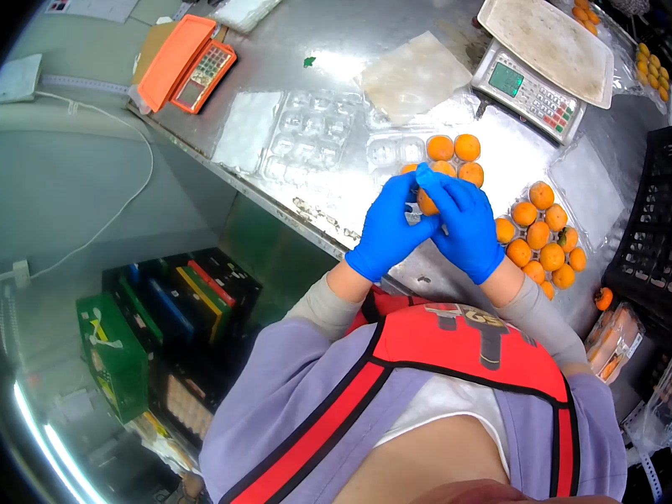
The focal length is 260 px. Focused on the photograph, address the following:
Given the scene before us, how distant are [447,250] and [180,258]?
1.421m

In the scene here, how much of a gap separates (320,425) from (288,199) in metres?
0.456

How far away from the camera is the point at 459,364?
0.657 ft

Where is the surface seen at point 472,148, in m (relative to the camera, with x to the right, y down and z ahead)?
(0.238, -0.181, 0.382)

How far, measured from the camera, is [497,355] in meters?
0.206

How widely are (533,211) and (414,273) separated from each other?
26.4 centimetres

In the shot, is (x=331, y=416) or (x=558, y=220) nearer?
(x=331, y=416)

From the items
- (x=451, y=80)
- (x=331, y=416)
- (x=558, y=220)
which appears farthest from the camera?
(x=451, y=80)

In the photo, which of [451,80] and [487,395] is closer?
[487,395]

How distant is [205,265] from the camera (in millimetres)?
1357

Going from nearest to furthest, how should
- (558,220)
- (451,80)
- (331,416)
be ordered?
(331,416) → (558,220) → (451,80)

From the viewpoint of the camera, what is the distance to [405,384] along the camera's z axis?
0.195 metres

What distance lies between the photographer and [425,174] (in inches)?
11.04

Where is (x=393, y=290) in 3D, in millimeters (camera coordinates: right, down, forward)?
(108, 73, 481)

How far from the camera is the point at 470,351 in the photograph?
0.697ft

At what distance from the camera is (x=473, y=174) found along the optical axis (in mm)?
386

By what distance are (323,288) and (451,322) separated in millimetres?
171

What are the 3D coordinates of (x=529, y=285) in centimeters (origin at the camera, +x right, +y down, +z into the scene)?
(26.4, 4.7, 28.0)

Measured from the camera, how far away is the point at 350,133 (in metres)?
0.472

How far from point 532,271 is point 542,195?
0.141 meters

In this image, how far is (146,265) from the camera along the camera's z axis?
3.512 feet

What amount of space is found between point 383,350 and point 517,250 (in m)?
0.335

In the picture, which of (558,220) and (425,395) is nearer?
(425,395)
